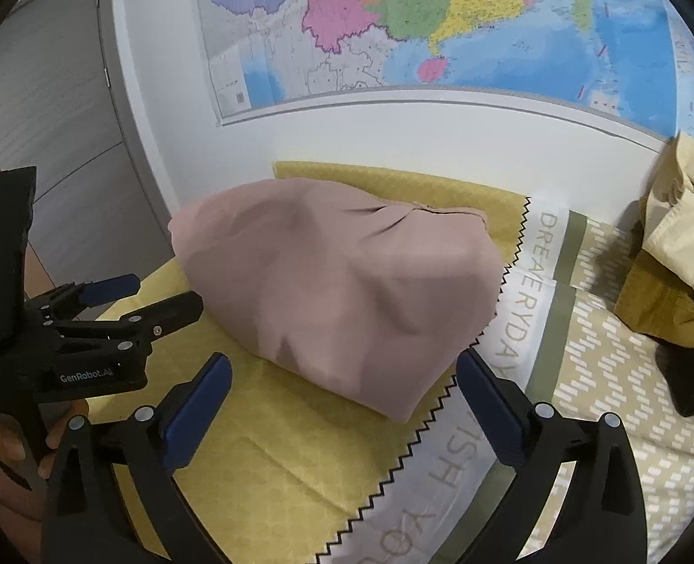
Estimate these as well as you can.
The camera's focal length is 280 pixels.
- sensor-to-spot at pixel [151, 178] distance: 979 mm
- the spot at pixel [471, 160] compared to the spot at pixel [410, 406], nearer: the spot at pixel [410, 406]
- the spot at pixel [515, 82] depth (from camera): 169 mm
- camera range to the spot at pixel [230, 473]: 134 mm
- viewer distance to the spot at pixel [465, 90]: 206 mm
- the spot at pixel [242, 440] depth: 152 mm
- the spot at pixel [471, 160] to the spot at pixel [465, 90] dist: 75 mm
